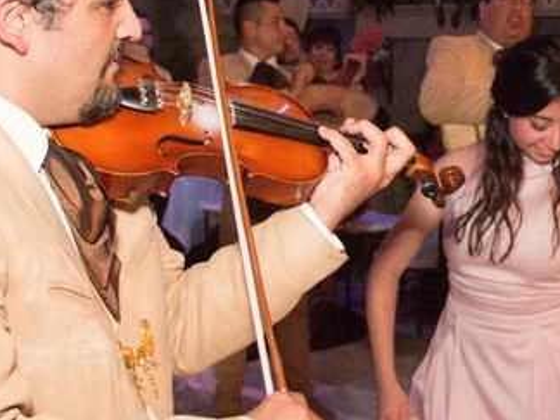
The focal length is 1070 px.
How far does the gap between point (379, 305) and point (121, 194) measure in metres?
0.95

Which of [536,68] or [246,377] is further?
[246,377]

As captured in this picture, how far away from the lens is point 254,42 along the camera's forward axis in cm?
436

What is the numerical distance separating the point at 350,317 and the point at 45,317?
4518 mm

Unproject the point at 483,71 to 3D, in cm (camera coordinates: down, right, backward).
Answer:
(-53, 78, -405)

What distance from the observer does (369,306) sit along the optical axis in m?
2.67

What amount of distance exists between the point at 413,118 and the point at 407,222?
17.7 ft

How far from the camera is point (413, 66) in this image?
26.2ft

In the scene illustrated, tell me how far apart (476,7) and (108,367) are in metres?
6.51

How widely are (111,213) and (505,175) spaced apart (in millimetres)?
1292

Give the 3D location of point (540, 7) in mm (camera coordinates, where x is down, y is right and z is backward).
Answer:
(-1411, 1811, -7305)

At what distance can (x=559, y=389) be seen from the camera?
2435mm

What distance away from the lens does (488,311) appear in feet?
8.27

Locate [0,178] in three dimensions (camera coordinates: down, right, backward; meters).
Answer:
(-0.04, -0.32, -1.27)

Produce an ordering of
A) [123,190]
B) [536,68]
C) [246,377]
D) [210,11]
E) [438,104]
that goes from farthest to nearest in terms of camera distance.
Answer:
1. [246,377]
2. [438,104]
3. [536,68]
4. [123,190]
5. [210,11]

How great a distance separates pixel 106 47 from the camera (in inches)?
53.2

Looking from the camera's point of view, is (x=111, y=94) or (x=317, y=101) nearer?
(x=111, y=94)

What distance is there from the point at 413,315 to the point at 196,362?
14.1 ft

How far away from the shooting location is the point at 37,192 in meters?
1.34

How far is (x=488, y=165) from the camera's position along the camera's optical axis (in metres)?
2.60

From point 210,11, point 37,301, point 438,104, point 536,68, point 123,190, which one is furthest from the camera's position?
point 438,104

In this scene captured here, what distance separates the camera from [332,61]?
613 cm

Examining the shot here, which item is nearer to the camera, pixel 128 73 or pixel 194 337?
pixel 194 337
